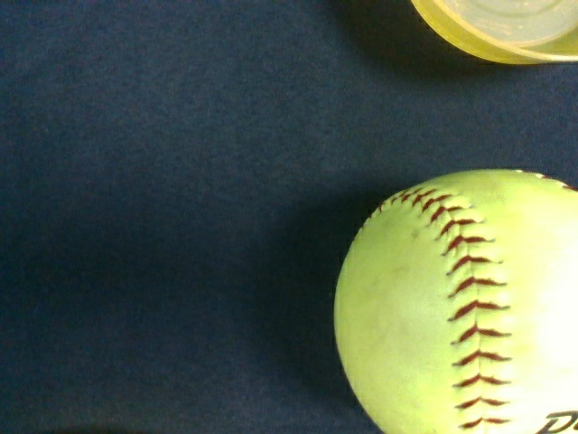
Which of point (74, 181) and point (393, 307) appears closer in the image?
point (393, 307)

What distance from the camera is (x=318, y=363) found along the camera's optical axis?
0.228m

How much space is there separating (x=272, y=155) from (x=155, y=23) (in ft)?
0.240

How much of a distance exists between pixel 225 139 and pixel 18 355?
12.4 cm

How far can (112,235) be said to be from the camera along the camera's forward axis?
0.229 m

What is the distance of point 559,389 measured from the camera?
0.135m

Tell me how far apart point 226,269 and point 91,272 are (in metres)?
0.056

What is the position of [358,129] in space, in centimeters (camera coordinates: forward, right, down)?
(22.8, 2.9, -3.7)

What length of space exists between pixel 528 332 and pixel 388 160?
108 mm

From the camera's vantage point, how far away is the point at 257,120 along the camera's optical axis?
22.9 centimetres

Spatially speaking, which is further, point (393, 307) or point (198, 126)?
point (198, 126)

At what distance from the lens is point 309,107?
229 millimetres

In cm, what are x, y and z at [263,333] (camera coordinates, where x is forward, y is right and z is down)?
(22.8, -1.1, 4.8)

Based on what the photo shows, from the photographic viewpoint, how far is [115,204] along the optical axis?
9.04 inches

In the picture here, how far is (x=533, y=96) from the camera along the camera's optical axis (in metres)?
0.227

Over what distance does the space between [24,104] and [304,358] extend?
15.7 cm

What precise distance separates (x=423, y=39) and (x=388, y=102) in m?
0.029

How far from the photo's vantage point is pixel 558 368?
0.134 m

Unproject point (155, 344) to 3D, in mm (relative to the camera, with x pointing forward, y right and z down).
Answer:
(229, -56, 52)

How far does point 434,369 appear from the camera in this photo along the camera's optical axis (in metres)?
0.144

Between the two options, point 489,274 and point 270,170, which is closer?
point 489,274
